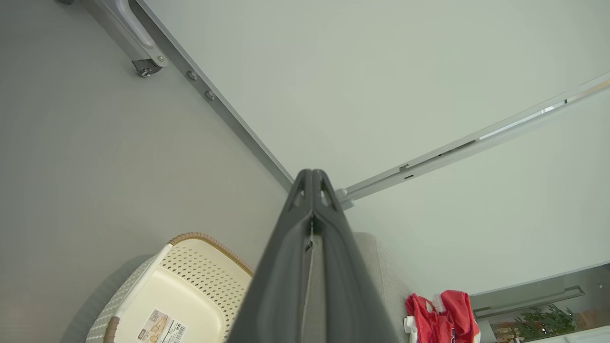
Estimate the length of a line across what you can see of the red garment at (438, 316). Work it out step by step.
True size ≈ 14.4 cm
Edge pixels: (414, 316), (473, 316)
Size in pixels = 473 − 414 = 59 px
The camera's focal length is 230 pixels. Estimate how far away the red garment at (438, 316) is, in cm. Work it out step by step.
Depth = focal length × true size ÷ size in pixels = 230 × 14.4 ÷ 59 = 56.1 cm
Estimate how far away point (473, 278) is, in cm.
118.3
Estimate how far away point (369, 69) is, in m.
0.69
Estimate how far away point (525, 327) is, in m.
3.65
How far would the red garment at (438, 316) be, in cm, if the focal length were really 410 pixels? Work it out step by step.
Depth = focal length × true size ÷ size in pixels = 410 × 14.4 ÷ 59 = 100.1 cm
